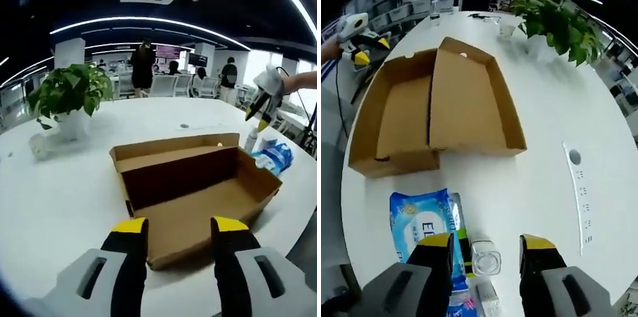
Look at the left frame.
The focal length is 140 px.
The camera's distance to the potted plant at (70, 92) comes out to 0.345 m.
The depth gap between the shoe box at (192, 188) and the farther spot at (170, 142) is 0.102 m.
In camera coordinates, the spot at (71, 123) has a depth of 0.440 m.
The range from the camera to the blue wipes pack at (274, 157) is 0.372 m.
The direct distance between the potted plant at (70, 92) and the shoe box at (192, 188) works out to 0.462 m.
